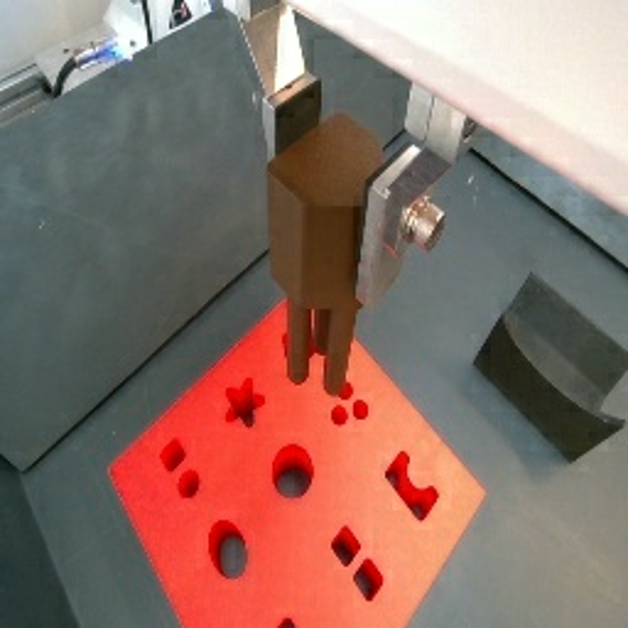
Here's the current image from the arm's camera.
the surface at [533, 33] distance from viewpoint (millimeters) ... 63
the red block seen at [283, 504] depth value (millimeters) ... 316
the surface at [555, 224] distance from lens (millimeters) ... 520
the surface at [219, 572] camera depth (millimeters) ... 304
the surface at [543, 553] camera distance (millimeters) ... 348
